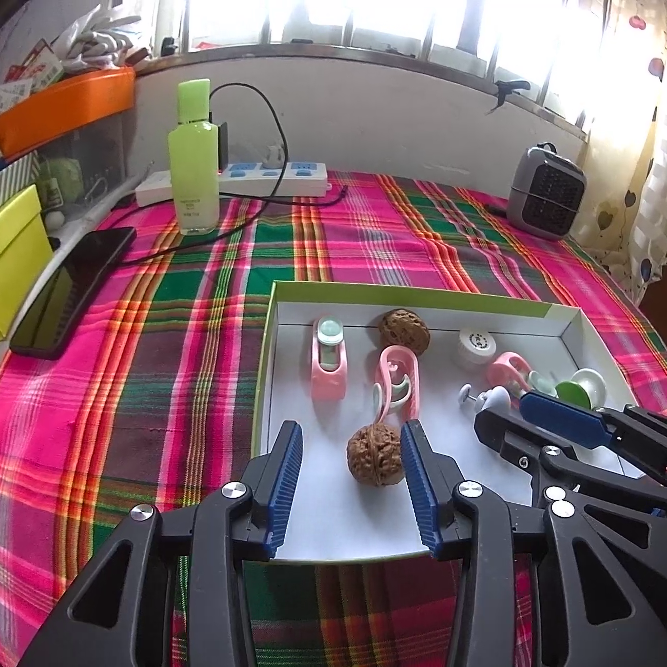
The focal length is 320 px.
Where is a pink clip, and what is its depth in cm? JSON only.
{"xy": [397, 369], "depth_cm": 17.2}
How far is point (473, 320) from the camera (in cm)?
21.3
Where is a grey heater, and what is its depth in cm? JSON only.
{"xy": [548, 186], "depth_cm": 33.6}
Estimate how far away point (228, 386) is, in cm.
16.8
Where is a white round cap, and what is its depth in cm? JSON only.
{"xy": [477, 346], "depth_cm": 18.6}
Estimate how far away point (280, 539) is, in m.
0.075
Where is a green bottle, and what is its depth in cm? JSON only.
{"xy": [192, 144], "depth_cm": 20.8}
